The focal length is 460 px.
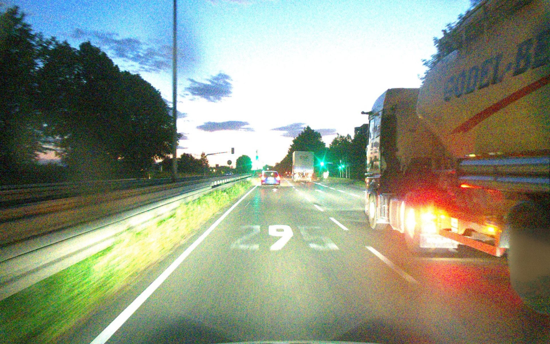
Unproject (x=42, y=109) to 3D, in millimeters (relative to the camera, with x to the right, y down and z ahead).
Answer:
(-19218, -4594, 37565)

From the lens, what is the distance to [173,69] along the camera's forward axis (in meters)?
17.7

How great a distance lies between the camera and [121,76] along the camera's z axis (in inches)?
1813

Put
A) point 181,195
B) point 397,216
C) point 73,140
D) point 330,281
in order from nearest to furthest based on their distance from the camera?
point 330,281 → point 397,216 → point 181,195 → point 73,140

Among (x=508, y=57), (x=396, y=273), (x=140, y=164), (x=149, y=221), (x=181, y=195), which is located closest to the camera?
(x=508, y=57)

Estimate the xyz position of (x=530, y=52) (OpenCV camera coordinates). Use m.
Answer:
(2.72, -1.21, 5.01)

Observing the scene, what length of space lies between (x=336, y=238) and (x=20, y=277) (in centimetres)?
755

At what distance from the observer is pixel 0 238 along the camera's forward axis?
12.7 feet

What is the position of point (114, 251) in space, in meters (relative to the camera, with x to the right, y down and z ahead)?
(-2.28, 1.08, 6.38)

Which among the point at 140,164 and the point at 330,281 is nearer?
the point at 330,281

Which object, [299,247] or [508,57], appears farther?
[299,247]

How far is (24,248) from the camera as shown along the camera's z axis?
4.23 metres

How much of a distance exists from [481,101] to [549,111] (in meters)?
1.45

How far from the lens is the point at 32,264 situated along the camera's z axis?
441cm

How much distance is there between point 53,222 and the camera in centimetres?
482

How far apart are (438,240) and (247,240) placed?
14.0 ft

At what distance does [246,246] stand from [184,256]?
1.50 m

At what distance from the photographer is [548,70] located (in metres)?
4.65

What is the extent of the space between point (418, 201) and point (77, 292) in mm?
6333

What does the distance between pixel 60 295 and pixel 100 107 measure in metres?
40.9

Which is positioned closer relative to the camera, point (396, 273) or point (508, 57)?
point (508, 57)

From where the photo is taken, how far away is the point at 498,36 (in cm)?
613

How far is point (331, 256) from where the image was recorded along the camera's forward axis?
8380 millimetres
